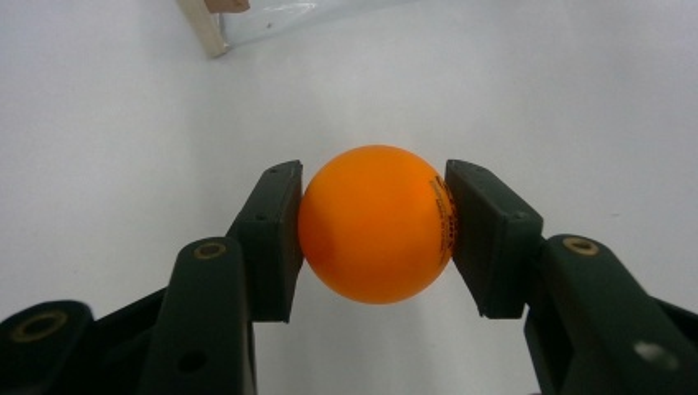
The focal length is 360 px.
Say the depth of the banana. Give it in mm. not in frame
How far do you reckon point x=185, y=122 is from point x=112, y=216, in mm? approx. 60 mm
